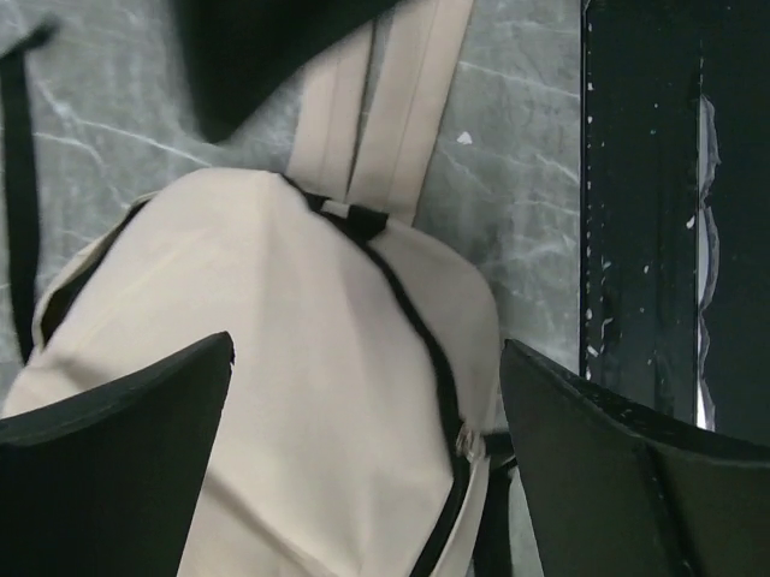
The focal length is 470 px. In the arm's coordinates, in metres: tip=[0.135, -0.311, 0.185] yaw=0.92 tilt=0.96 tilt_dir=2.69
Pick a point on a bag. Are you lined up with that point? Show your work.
Bag: at (354, 451)
Going straight down, the gripper lands at: (427, 335)
Offset right in the image ≈ -0.036 m
Offset up in the image ≈ -0.060 m
Image right, in the arm's axes = (cos(yaw), sin(yaw)) = (cos(0.92), sin(0.92)) = (0.606, 0.796)
Image up, in the arm's axes = (-sin(yaw), cos(yaw)) = (-0.796, 0.606)
Move = offset right × image right + offset up × image up = -0.036 × (0.606, 0.796) + (-0.060) × (-0.796, 0.606) = (0.026, -0.065) m
Target = tip + move = (0.135, -0.311) + (0.026, -0.065) = (0.161, -0.376) m
Distance to move = √(0.026² + (-0.065)²) = 0.070 m
Lined up (within 0.02 m)? 0.070 ≥ 0.02, so no
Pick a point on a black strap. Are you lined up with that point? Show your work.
Black strap: at (22, 207)
Going straight down, the gripper lands at: (427, 335)
Offset right in the image ≈ -0.395 m
Offset up in the image ≈ 0.106 m
Image right, in the arm's axes = (cos(yaw), sin(yaw)) = (cos(0.92), sin(0.92)) = (0.606, 0.796)
Image up, in the arm's axes = (-sin(yaw), cos(yaw)) = (-0.796, 0.606)
Move = offset right × image right + offset up × image up = -0.395 × (0.606, 0.796) + 0.106 × (-0.796, 0.606) = (-0.324, -0.250) m
Target = tip + move = (0.135, -0.311) + (-0.324, -0.250) = (-0.189, -0.561) m
Distance to move = √((-0.324)² + (-0.250)²) = 0.409 m
Lined up (within 0.02 m)? 0.409 ≥ 0.02, so no
